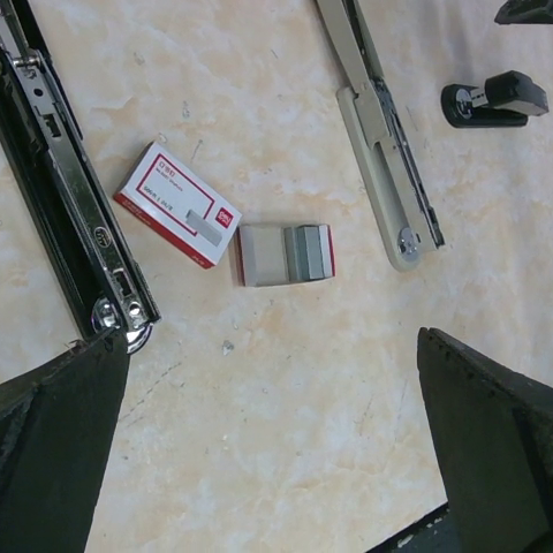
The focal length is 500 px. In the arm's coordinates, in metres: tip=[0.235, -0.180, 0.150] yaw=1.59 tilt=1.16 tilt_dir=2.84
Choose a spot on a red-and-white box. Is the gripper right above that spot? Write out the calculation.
Red-and-white box: pixel (167, 196)
Where the gripper would land: (116, 353)
Error right in the picture ≈ 0.019 m
Error up in the picture ≈ 0.086 m
Picture right, in the arm's axes = (cos(yaw), sin(yaw)) = (cos(1.59), sin(1.59)) = (-0.019, 1.000)
Picture up, in the arm's axes = (-sin(yaw), cos(yaw)) = (-1.000, -0.019)
Move = error right × picture right + error up × picture up = 0.019 × (-0.019, 1.000) + 0.086 × (-1.000, -0.019) = (-0.086, 0.017) m
Goal = tip + move = (0.235, -0.180) + (-0.086, 0.017) = (0.149, -0.163) m
Length of the move = √((-0.086)² + 0.017²) = 0.088 m
Lined up (within 0.02 m)? 0.088 ≥ 0.02, so no
